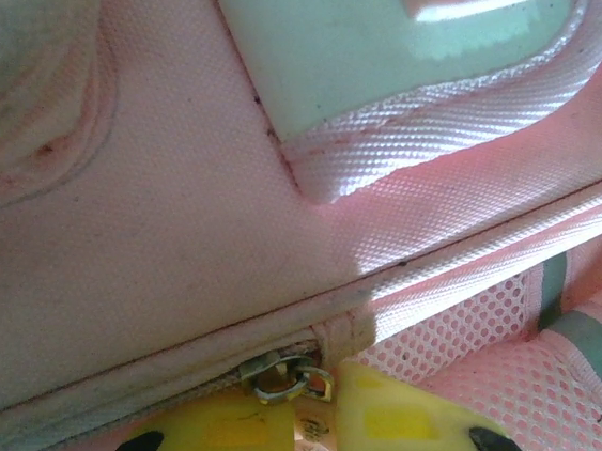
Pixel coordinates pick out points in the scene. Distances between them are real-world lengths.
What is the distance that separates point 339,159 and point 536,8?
0.044 meters

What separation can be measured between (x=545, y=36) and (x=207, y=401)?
87 millimetres

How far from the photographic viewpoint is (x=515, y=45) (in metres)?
0.070

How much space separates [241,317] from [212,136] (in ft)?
0.103

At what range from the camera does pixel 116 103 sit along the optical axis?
6.5cm

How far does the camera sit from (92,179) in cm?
6.5

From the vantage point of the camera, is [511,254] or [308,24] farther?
[511,254]

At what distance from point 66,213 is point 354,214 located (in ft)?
0.155

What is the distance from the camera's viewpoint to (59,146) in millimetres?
62

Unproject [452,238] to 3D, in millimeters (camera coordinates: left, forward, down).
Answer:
(-30, 81, 3)

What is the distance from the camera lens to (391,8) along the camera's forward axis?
0.216 ft

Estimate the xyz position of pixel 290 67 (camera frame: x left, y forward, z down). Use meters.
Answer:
(0.002, 0.066, -0.025)

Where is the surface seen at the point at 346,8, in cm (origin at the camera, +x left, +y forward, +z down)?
(-0.7, 6.5, -3.4)

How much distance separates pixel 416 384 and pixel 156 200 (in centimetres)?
8.1

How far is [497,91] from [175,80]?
0.177 feet

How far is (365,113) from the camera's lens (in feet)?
0.211

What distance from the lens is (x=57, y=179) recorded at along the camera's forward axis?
0.063 metres

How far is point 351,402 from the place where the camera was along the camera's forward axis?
0.072 meters

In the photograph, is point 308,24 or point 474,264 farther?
point 474,264

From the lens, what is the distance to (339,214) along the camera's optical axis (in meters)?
0.075
